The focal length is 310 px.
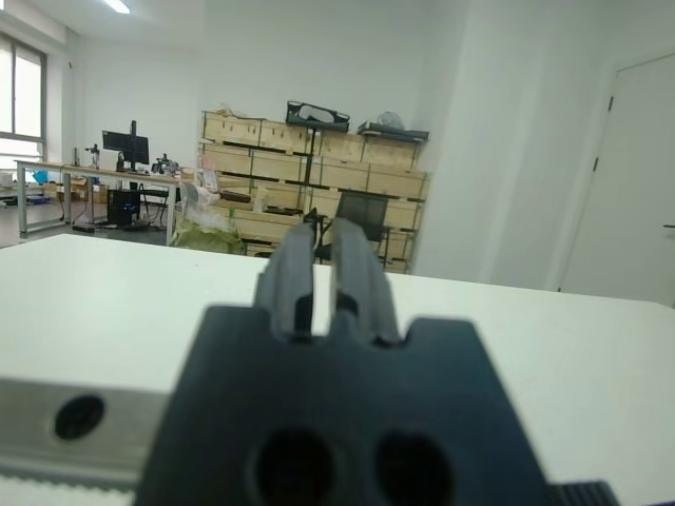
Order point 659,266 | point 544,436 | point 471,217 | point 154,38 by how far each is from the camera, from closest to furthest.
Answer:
point 544,436
point 659,266
point 471,217
point 154,38

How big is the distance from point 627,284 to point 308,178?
239.3 cm

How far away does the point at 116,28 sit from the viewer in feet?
12.905

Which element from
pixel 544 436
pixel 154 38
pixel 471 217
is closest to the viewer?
pixel 544 436

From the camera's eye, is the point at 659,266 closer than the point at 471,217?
Yes

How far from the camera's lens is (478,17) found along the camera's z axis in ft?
7.020

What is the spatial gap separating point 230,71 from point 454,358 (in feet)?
11.182

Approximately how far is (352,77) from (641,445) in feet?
10.504

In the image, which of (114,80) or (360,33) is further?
(114,80)

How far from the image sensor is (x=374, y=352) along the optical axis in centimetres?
5.8

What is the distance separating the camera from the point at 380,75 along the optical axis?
113.67 inches

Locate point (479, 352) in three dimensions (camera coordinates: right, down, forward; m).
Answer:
(0.030, 0.019, 0.060)

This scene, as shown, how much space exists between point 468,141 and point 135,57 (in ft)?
14.564

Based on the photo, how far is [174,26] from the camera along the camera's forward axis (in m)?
3.686

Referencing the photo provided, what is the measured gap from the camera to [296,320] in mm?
77

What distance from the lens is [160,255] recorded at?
597 mm

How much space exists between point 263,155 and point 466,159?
1718 mm

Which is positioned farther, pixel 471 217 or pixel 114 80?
pixel 114 80

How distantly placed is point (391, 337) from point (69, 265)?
22.72 inches

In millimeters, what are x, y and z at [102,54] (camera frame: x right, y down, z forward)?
(-3002, -2749, 4181)

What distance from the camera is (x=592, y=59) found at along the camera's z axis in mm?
2169

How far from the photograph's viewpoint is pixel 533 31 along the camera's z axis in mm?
2161

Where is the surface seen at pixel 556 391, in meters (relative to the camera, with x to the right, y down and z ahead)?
(0.244, 0.143, 0.320)
